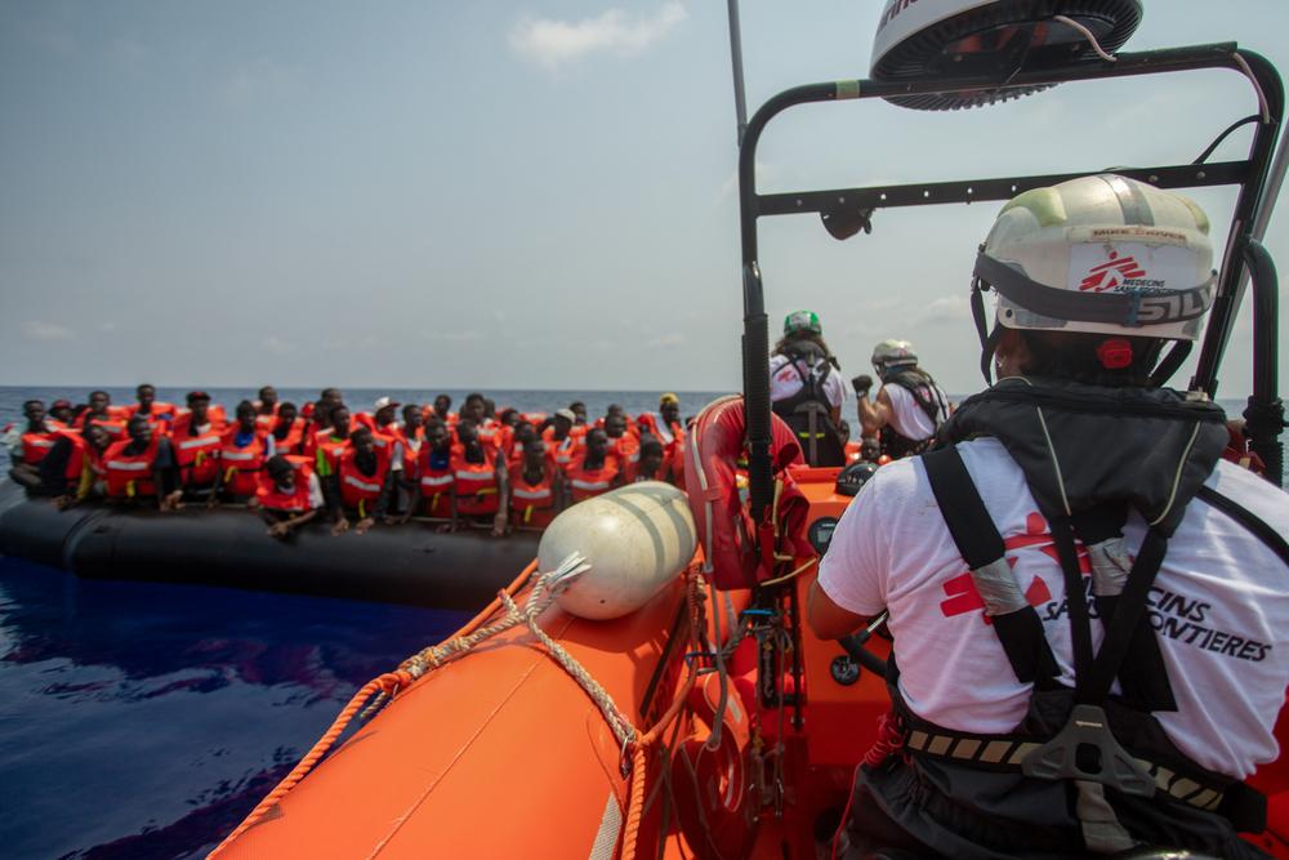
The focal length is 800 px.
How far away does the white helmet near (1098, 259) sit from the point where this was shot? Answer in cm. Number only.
80.9
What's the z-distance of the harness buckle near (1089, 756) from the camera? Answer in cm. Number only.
74.7
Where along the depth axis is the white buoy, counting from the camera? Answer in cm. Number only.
165.3
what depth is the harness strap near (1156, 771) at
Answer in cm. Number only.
75.5
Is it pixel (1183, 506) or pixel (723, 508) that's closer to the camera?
pixel (1183, 506)
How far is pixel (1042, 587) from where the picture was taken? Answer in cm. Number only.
75.5
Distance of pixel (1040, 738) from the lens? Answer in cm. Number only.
76.2
